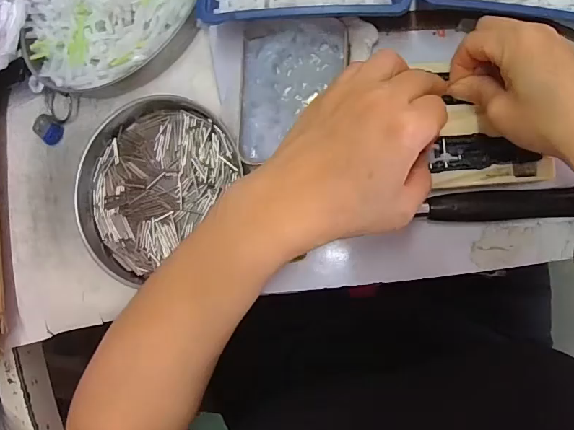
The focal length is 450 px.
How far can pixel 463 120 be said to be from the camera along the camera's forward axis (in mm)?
279

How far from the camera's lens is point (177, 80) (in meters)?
0.336

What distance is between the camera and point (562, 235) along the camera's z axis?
0.930 feet

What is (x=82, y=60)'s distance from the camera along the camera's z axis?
31.1cm

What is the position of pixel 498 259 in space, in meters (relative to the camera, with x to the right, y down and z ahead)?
(0.151, 0.033, 0.293)

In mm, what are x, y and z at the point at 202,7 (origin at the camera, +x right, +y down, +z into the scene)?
(-63, -138, 276)

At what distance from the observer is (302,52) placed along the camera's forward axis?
1.040 ft

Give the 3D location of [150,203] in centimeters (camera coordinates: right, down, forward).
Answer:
(-10.5, -0.8, 32.7)

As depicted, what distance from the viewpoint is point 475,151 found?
280 millimetres

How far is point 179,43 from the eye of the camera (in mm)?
316

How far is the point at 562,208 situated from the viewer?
0.282m

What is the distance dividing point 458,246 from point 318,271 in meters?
0.101

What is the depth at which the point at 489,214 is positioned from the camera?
0.944ft
